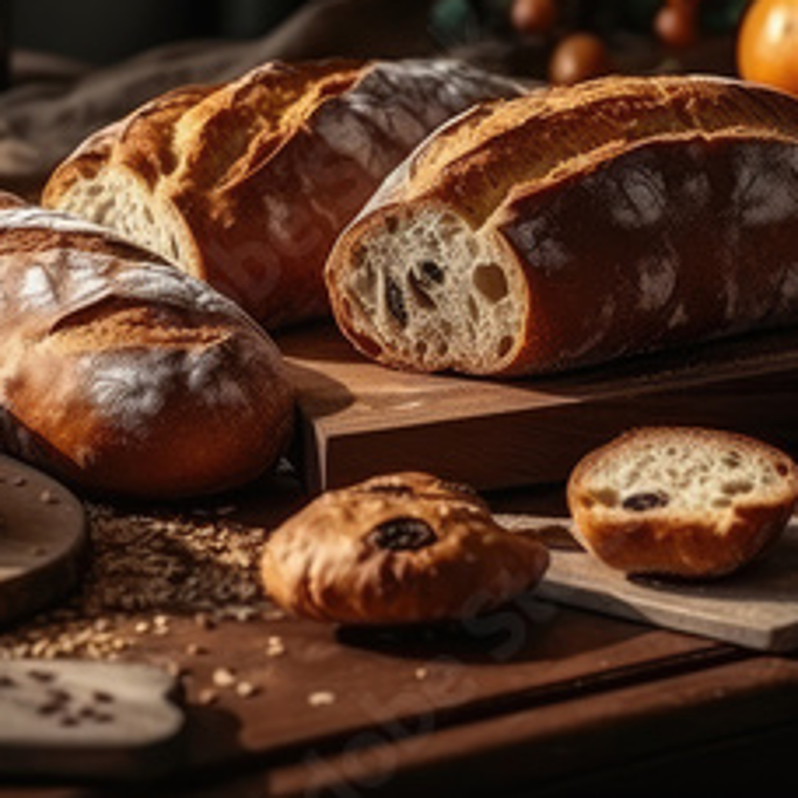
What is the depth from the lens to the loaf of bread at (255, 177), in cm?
141.0
